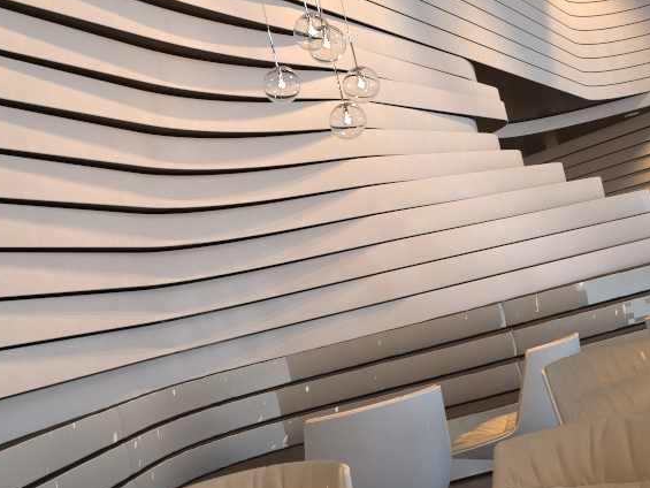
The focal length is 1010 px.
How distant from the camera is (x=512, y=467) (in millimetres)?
2158

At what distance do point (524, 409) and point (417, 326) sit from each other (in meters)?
2.01

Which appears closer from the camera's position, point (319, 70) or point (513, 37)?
point (319, 70)

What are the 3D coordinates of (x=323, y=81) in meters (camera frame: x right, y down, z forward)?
(-0.01, -0.97, 6.16)

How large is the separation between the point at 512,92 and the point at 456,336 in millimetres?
5188

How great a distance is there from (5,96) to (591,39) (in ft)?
34.4

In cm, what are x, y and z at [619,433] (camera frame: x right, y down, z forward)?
(62, 40, 210)

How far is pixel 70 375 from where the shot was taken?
14.1 feet

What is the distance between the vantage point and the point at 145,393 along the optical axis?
5329 mm

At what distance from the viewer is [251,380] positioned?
19.5 feet

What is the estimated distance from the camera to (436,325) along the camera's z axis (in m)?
6.29

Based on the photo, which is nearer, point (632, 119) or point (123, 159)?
point (123, 159)

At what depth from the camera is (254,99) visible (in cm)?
574

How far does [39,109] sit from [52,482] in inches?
58.6

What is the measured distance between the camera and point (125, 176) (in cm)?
483

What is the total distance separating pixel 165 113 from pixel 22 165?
116 cm

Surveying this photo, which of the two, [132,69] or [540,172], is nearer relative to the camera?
[132,69]

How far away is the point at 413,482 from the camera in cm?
357

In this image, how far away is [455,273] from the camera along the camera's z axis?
6483 mm

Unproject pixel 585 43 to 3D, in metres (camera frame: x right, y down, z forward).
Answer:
(3.28, -2.52, 12.94)

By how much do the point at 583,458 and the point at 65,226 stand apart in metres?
2.76

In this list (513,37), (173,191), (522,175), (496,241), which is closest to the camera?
(173,191)

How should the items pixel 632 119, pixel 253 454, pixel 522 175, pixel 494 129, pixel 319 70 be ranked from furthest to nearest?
pixel 632 119
pixel 494 129
pixel 522 175
pixel 319 70
pixel 253 454
